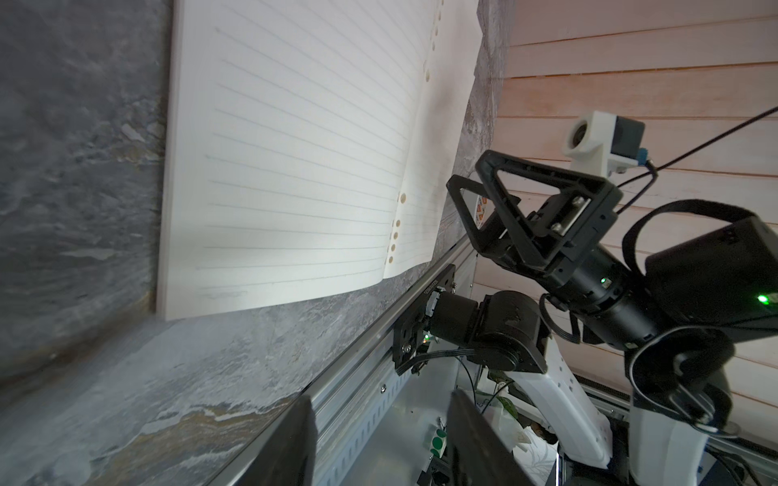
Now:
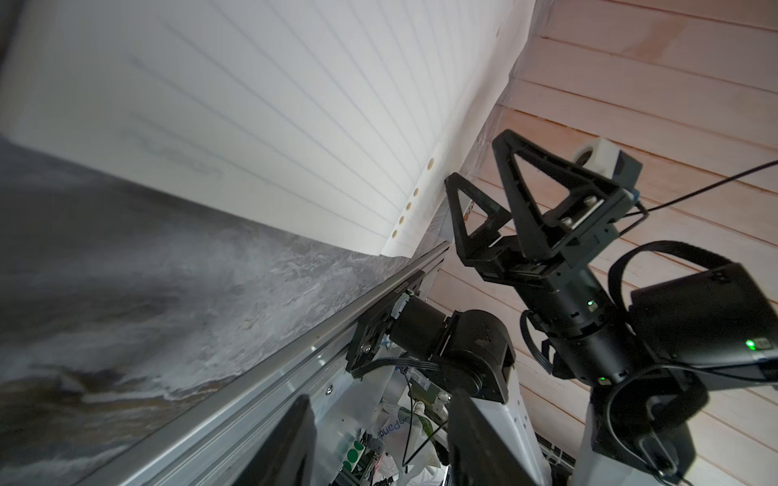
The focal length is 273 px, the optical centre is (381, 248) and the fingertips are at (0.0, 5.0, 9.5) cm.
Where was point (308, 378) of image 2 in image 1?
[361, 382]
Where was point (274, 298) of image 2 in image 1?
[308, 336]
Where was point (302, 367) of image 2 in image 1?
[352, 375]
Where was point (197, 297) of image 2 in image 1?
[257, 351]
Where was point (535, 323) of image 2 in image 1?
[555, 304]
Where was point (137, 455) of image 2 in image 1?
[251, 449]
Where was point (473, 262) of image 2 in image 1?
[487, 255]
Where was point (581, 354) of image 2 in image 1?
[606, 324]
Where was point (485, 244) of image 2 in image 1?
[497, 235]
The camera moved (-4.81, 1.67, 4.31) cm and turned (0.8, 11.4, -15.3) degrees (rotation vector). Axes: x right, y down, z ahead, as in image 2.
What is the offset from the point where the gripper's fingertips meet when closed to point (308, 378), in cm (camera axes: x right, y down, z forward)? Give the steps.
Match in image 1: (361, 382)
Lens distortion: small
Corrected for the turn = (361, 382) rotated by (-0.8, -11.4, 15.3) degrees = (267, 375)
Shift in x = 267 - 308 = -41 px
Pixels from centre = 267 - 381 = -114 px
Depth = (focal length · move right - pixels from centre · move ahead) / shift = (273 · (-4.81) - (-114) · 4.31) / (-41) = (-1313.13 - (-491.34)) / (-41) = -821.79 / (-41) = 20.0 cm
Right of the camera ≈ -5.4 cm
Down from the camera ≈ 8.9 cm
Offset = (right, down, depth) - fingertips = (-5.4, 8.9, 20.0) - (0.0, 5.0, 9.5) = (-5.4, 3.9, 10.5) cm
Is that point where the fingertips would close? no
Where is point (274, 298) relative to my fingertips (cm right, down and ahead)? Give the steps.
Match in image 1: (308, 336)
Lens distortion: small
Corrected for the turn = (308, 336) rotated by (-0.8, -11.4, 15.3) degrees = (222, 316)
Shift in x = 222 - 274 = -52 px
Pixels from centre = 222 - 381 = -159 px
Depth = (focal length · move right - pixels from centre · move ahead) / shift = (273 · (-4.81) - (-159) · 4.31) / (-52) = (-1313.13 - (-685.29)) / (-52) = -627.84 / (-52) = 12.1 cm
Right of the camera = (x - centre x) · depth / focal length = (274 - 381) · 12.1 / 273 = -4.7 cm
Down from the camera = (y - centre y) · depth / focal length = (298 - 248) · 12.1 / 273 = 2.2 cm
Offset = (right, down, depth) - fingertips = (-4.7, 2.2, 12.1) - (0.0, 5.0, 9.5) = (-4.7, -2.8, 2.6) cm
Is that point where the fingertips would close? no
